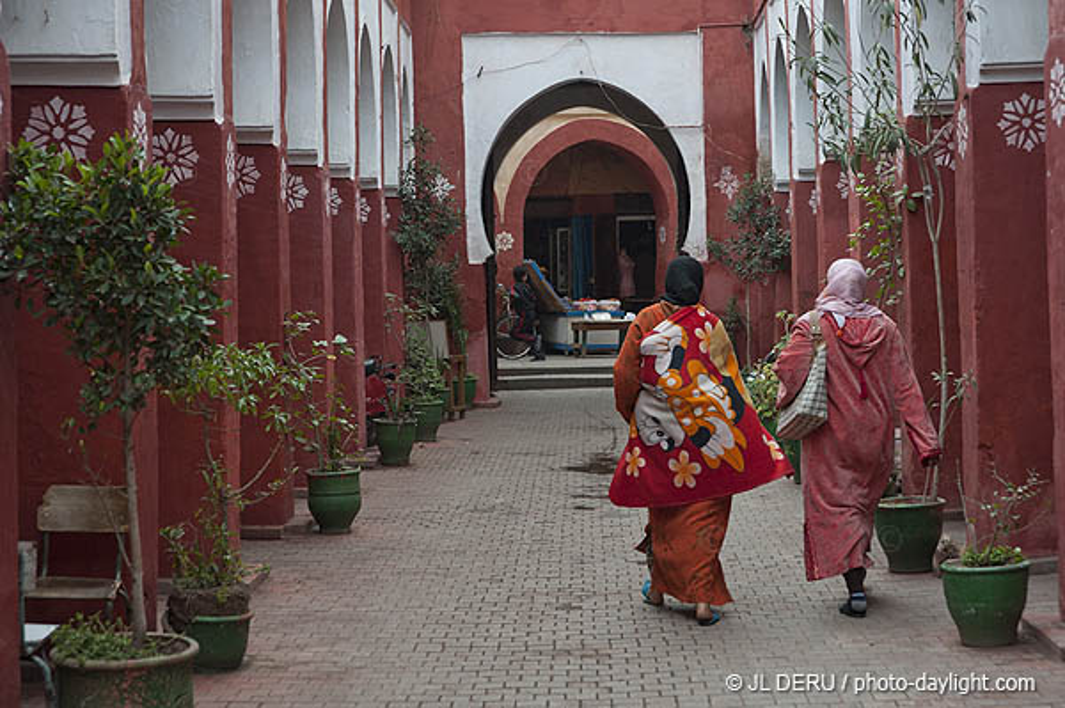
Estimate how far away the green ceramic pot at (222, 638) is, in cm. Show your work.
Edges: (184, 632), (250, 632)
Physical size: about 27.4 cm
Size in the image = 250 - 184 = 66 px
Focal length: about 1460 px
Distance from the camera = focal length * physical size / size in the image = 1460 * 27.4 / 66 = 606.1 cm
